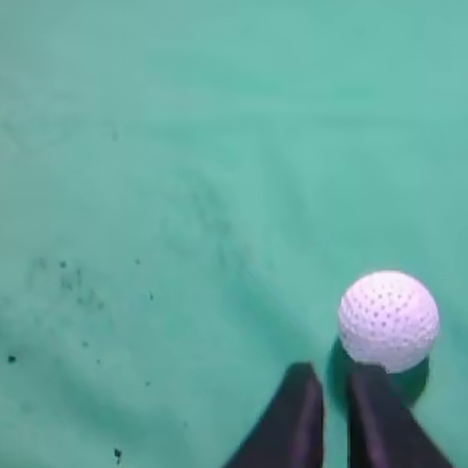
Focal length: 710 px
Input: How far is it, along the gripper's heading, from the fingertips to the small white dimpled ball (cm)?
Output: Close to 12.7 centimetres.
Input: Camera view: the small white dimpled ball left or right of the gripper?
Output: The answer is right.
